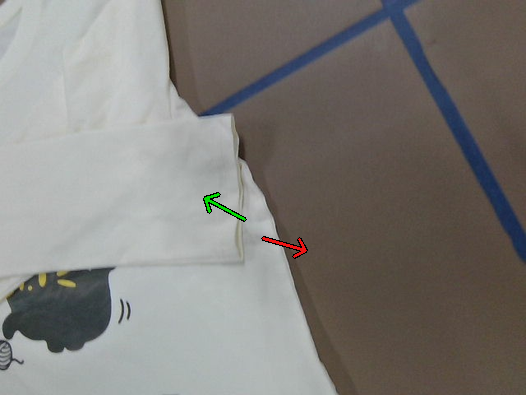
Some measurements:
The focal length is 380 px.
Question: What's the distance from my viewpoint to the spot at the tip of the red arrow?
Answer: 0.287 m.

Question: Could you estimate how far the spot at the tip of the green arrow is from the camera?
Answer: 0.316 m.

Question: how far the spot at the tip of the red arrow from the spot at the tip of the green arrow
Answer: 0.094 m.

